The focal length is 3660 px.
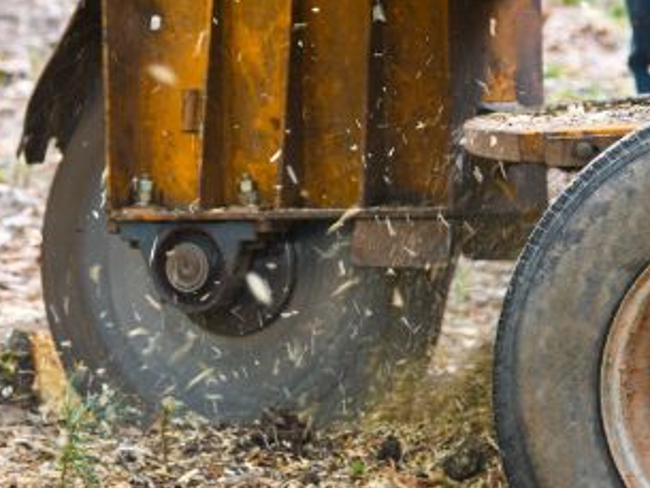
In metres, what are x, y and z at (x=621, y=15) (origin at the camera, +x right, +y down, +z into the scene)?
(1.49, -1.15, 18.41)

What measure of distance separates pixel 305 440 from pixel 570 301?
2.94 meters

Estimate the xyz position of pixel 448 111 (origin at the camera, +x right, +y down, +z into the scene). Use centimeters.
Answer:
(30, -32, 897)

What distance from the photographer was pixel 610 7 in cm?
1869

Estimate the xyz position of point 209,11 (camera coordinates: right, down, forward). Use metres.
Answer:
(-0.30, -0.60, 9.42)

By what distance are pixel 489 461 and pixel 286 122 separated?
3.39ft

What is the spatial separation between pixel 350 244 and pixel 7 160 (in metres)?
6.19

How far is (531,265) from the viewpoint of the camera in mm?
6623

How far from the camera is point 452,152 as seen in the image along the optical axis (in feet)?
29.5

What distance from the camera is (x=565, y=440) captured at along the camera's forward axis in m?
6.57

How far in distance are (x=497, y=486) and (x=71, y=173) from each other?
2157 millimetres

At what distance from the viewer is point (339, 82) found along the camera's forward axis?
9.21 meters

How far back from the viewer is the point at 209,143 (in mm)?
9463

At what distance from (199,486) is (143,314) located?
1273mm

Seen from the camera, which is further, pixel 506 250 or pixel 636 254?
pixel 506 250

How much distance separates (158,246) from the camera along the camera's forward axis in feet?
31.6

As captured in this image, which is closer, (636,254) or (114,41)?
(636,254)

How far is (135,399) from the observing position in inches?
394

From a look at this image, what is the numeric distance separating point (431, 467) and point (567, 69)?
743cm

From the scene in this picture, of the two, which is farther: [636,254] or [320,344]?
[320,344]

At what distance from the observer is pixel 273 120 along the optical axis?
935 centimetres
